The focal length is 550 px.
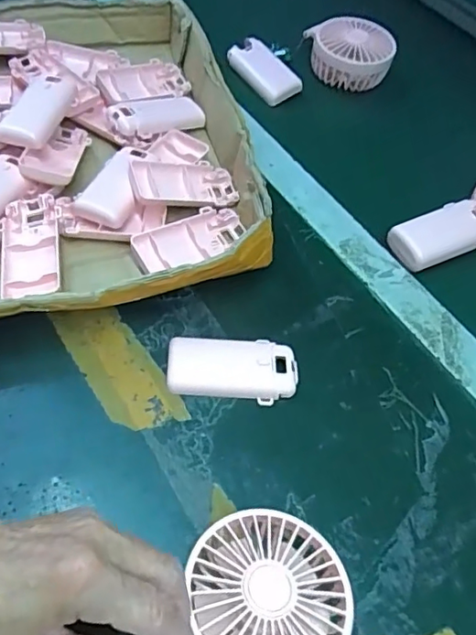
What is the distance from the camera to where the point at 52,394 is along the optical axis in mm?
377

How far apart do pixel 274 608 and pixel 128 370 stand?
0.186 m

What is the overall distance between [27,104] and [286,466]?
39.5cm

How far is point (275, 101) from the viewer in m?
0.610

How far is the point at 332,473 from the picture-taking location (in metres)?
0.377

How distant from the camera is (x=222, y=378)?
15.51 inches

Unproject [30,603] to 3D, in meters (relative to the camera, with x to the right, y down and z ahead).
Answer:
(-0.085, 0.118, 0.219)

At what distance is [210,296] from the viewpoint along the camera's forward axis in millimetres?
442

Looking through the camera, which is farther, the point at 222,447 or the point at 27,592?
the point at 222,447

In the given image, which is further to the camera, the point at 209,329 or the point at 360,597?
the point at 209,329

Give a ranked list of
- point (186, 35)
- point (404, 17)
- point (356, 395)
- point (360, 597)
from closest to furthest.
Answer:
point (360, 597) < point (356, 395) < point (186, 35) < point (404, 17)

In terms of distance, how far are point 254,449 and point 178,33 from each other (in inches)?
18.13

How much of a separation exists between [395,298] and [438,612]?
23.0 centimetres

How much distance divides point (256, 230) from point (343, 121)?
0.567 metres

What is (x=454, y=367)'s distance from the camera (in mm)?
437

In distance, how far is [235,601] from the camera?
11.00 inches

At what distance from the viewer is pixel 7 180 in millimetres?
446

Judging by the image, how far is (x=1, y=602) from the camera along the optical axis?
22.0 cm

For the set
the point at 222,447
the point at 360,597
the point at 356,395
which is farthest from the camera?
the point at 356,395

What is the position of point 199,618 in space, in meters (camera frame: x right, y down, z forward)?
(-0.020, 0.150, 0.274)

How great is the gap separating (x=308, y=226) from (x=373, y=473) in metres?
0.222

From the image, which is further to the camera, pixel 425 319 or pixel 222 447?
pixel 425 319

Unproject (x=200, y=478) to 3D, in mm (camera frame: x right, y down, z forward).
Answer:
(-26, 106, 361)
